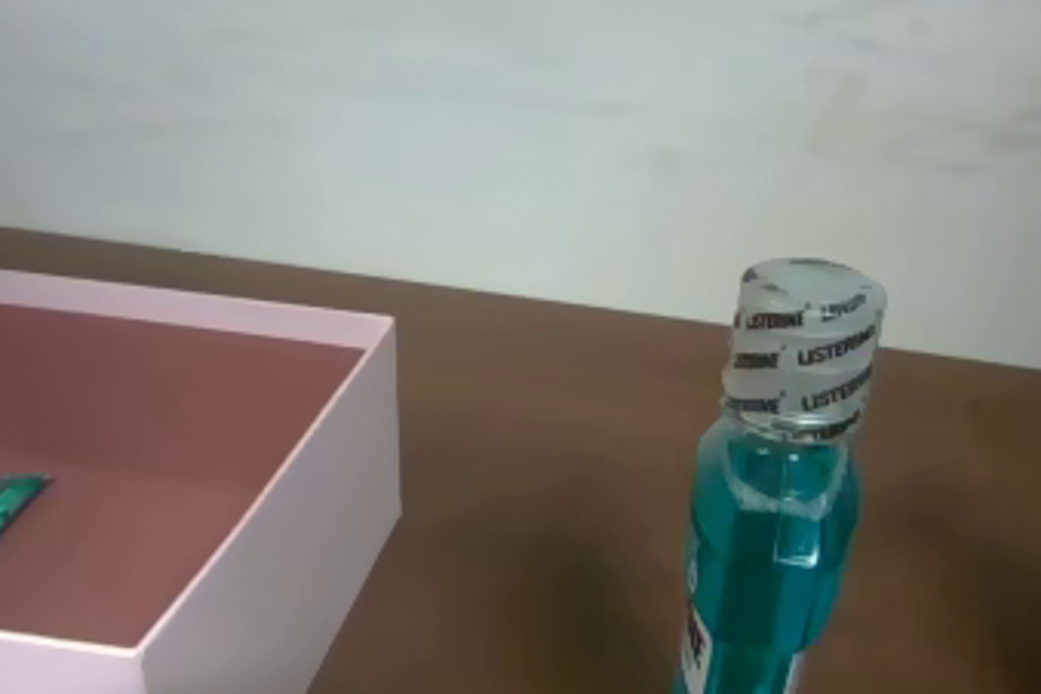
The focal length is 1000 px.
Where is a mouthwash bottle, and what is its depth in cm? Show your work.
Pixel: (775, 489)
Endpoints: (684, 573), (836, 597)
Span in pixels = √((836 − 684)² + (597 − 573)²) = 154 px
Physical span ≈ 3.4 cm
Depth = focal length × physical span ÷ span in pixels = 1000 × 3.4 ÷ 154 = 22.1 cm
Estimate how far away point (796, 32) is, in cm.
54.1
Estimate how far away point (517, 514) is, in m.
0.438
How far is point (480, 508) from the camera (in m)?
0.441
